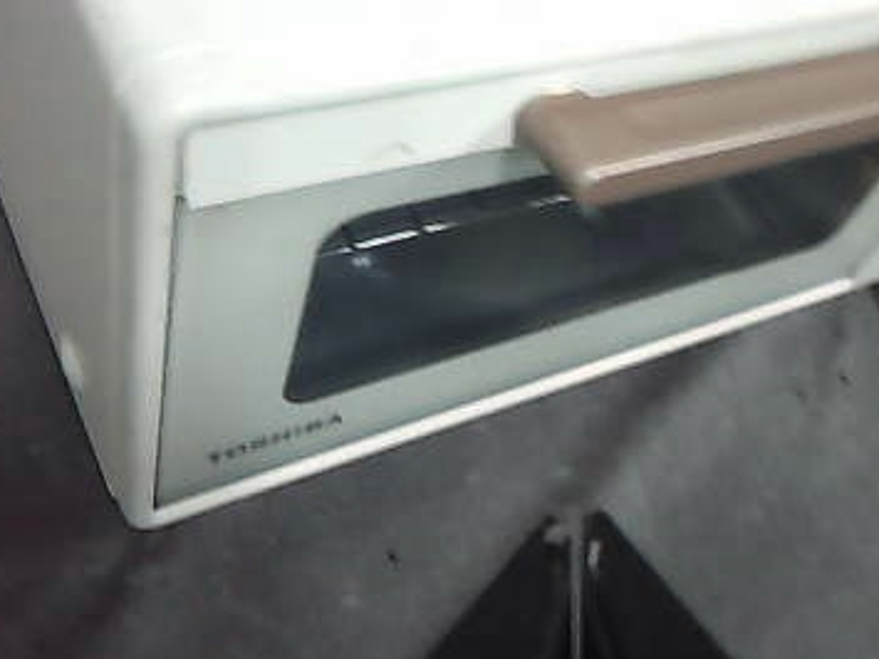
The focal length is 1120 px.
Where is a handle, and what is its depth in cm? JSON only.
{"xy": [622, 147], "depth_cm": 24.6}
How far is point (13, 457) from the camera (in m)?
0.363
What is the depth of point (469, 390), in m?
0.379
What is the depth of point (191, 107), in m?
0.204
